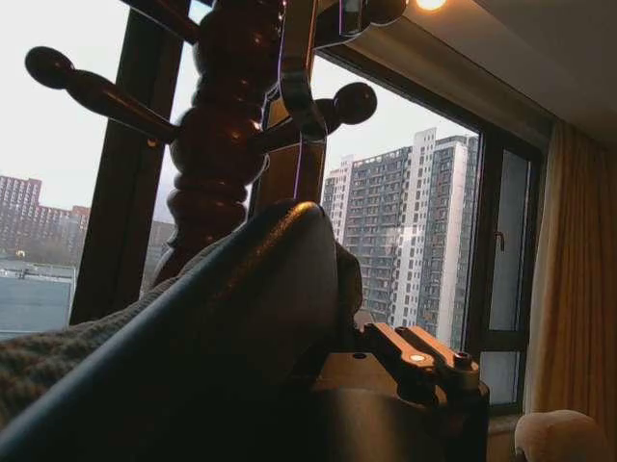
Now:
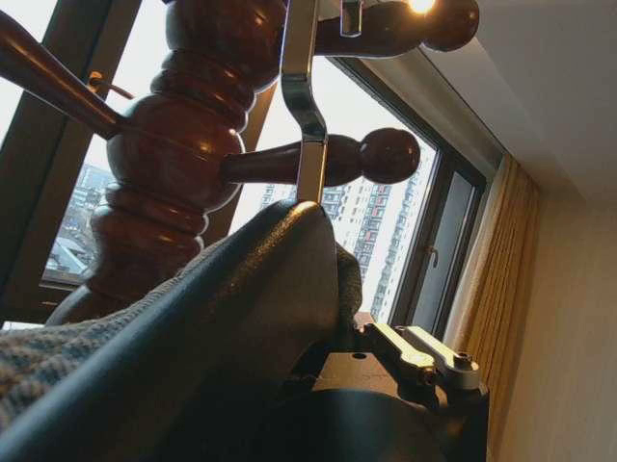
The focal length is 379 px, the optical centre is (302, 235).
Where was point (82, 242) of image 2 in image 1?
hidden
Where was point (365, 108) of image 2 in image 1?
[397, 108]
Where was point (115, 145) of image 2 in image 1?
[174, 146]
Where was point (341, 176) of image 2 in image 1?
[327, 127]
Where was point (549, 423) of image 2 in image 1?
out of view
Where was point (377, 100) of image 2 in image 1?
[409, 99]
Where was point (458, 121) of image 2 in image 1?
[495, 99]
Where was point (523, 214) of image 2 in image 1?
[592, 177]
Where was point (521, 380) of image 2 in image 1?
out of view
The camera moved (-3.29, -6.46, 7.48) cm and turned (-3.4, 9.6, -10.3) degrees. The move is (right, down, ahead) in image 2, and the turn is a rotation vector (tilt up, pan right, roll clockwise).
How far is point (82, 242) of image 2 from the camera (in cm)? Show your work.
In image 1: hidden, so can't triangulate
Depth ≈ 117.1 cm
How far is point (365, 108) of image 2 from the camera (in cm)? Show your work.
In image 1: (397, 108)
Lens distortion: small
With the camera's turn undone = (397, 108) rotated by (3.4, -9.6, 10.3) degrees = (356, 100)
Parallax in x = 356 − 365 = -9 px, too small to triangulate
Depth ≈ 183.9 cm
